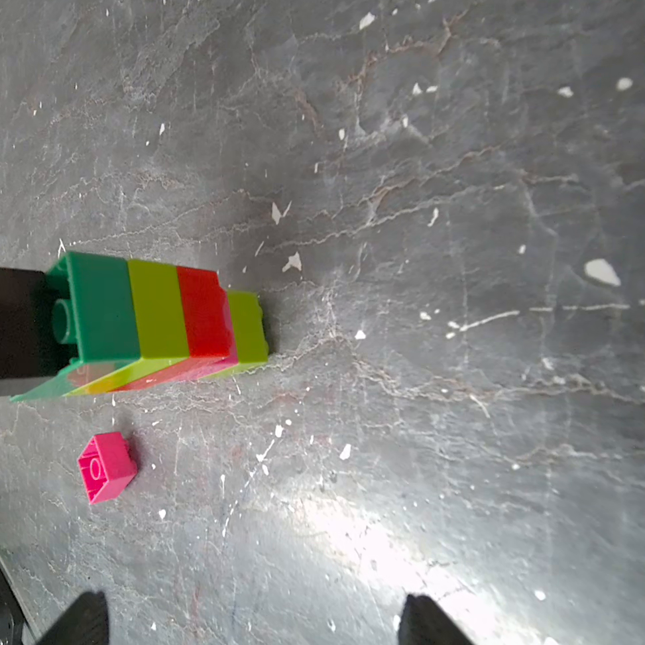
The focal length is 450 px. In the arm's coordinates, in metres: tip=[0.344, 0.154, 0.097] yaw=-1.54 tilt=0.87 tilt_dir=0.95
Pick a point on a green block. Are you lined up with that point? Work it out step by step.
Green block: at (245, 309)
Where the gripper would land if lowered straight down: (433, 516)
Error right in the picture ~ -0.075 m
Error up in the picture ~ 0.073 m
Picture right, in the arm's axes = (cos(yaw), sin(yaw)) = (cos(-1.54), sin(-1.54)) = (0.031, -1.000)
Picture up, in the arm's axes = (-sin(yaw), cos(yaw)) = (1.000, 0.031)
Move = error right * picture right + error up * picture up = -0.075 * (0.031, -1.000) + 0.073 * (1.000, 0.031) = (0.071, 0.077) m
New position = tip + move = (0.344, 0.154) + (0.071, 0.077) = (0.415, 0.231) m
Distance to move = sqrt(0.071**2 + 0.077**2) = 0.105 m
Lined up (within 0.02 m)? 0.105 >= 0.02, so no
